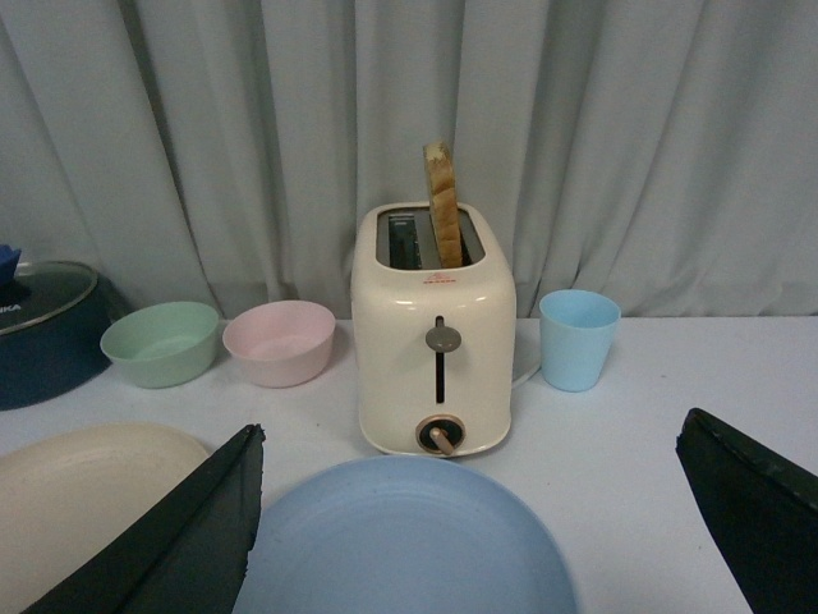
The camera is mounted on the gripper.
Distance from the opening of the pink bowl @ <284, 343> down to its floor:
0.043 m
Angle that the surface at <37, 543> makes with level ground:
2 deg
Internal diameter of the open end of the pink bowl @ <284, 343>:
0.104 m
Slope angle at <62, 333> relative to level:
86 deg
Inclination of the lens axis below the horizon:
30 deg
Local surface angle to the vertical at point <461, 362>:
2 deg
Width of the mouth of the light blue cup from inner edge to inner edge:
0.066 m
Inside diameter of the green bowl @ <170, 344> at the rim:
0.105 m
